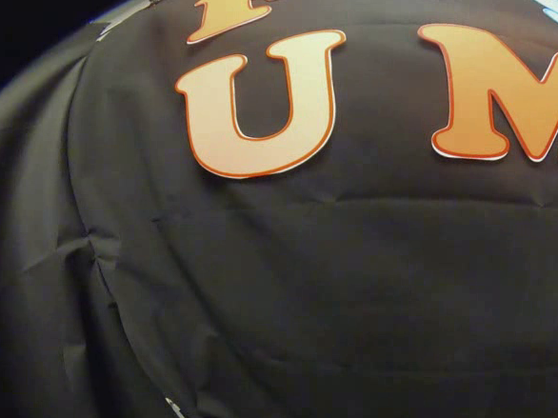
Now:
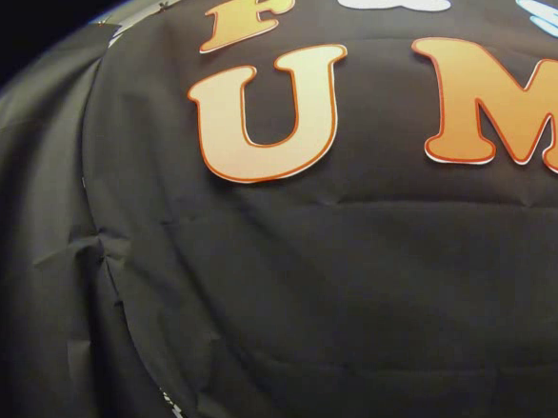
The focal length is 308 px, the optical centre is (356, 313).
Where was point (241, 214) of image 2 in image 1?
[235, 211]
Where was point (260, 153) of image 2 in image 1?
[253, 147]
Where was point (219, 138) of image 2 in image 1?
[209, 132]
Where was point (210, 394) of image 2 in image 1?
[210, 392]
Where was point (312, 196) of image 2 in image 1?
[309, 193]
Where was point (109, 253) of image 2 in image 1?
[101, 254]
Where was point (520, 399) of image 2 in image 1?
[523, 400]
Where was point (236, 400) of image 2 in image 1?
[236, 397]
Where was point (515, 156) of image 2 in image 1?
[530, 153]
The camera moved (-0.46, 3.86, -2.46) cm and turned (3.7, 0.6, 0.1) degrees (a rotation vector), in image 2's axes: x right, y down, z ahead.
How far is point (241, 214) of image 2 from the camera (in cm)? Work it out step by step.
Same point in image 1: (235, 211)
Lens distortion: too large to triangulate
Depth by eye: about 51.7 cm
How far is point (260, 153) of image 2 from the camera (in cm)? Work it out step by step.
Same point in image 1: (253, 147)
Lens distortion: too large to triangulate
Depth by eye: about 45.1 cm
